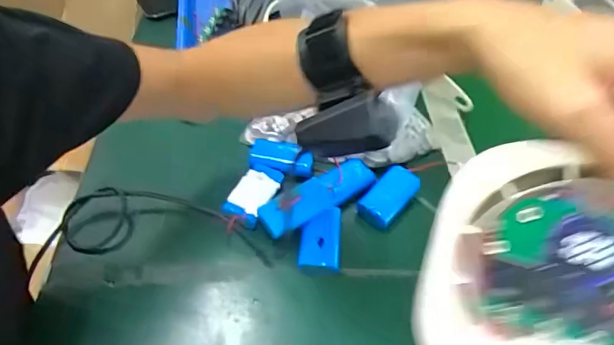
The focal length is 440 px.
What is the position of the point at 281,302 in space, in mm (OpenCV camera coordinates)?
(-22, 112, 374)

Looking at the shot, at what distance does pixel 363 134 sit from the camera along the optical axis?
0.867 feet

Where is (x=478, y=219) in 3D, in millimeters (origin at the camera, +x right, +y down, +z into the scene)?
(94, 26, 239)

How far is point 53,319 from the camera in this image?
1.121ft

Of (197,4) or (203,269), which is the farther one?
(197,4)

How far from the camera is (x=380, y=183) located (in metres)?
0.454

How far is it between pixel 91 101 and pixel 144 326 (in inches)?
7.54

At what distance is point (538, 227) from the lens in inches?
8.82

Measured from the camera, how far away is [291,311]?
1.206 ft

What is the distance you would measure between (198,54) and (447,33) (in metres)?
0.181

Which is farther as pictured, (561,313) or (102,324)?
(102,324)

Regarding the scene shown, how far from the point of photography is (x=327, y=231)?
40.3 cm

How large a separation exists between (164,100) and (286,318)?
0.207 metres

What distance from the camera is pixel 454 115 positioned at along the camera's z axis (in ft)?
1.781

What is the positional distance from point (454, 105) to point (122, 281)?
428 mm

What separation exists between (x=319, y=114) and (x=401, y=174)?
19.5 centimetres

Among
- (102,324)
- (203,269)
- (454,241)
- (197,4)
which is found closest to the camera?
(454,241)

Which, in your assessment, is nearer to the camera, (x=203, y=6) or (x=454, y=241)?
(x=454, y=241)

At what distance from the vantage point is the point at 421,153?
494 mm

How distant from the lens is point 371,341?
13.77 inches

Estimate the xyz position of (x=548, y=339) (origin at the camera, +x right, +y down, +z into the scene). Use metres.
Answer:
(0.121, 0.083, 0.218)

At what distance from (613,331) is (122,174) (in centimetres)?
46.3

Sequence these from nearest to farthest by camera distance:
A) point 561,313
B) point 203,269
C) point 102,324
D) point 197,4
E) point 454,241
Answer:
1. point 561,313
2. point 454,241
3. point 102,324
4. point 203,269
5. point 197,4
